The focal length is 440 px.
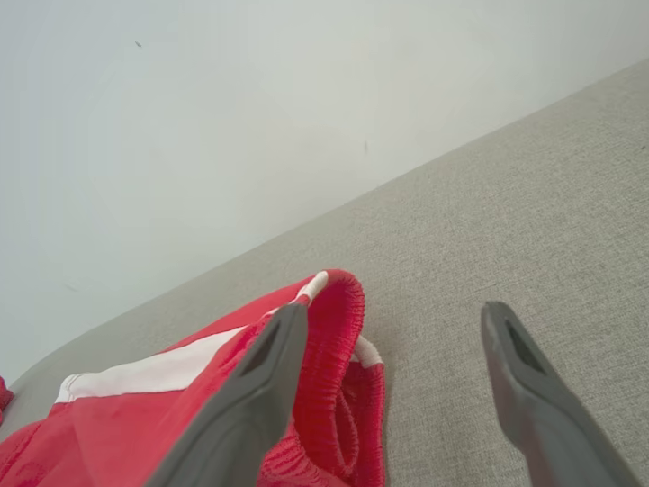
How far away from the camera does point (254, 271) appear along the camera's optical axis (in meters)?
0.423

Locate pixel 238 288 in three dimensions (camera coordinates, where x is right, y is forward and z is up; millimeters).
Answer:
(-74, 410, -41)

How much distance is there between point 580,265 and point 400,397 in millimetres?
109

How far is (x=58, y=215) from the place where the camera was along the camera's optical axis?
734 millimetres

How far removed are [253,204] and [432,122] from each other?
0.273 metres

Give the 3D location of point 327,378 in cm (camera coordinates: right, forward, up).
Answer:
(0.1, 18.5, -5.7)

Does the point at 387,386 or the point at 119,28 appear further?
the point at 119,28

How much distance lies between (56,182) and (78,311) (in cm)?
23.8

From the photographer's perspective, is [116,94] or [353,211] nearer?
[353,211]

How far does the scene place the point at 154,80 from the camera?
0.610 metres

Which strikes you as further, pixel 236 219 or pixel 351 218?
pixel 236 219

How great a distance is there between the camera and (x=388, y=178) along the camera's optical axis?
608 mm

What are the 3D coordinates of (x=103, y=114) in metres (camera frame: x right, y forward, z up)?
(-0.274, 0.644, 0.159)

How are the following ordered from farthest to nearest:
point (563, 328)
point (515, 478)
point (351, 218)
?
point (351, 218) > point (563, 328) > point (515, 478)

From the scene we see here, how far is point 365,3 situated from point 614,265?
0.439 meters

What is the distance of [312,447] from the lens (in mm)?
175

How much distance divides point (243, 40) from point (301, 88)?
0.260 feet

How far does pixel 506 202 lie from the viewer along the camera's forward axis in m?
0.274

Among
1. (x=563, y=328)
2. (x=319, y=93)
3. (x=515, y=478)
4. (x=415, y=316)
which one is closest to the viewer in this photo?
(x=515, y=478)

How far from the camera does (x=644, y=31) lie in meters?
0.466

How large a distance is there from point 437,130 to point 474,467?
478 mm

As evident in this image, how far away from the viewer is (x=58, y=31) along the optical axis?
604mm

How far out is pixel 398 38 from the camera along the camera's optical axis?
0.529 metres
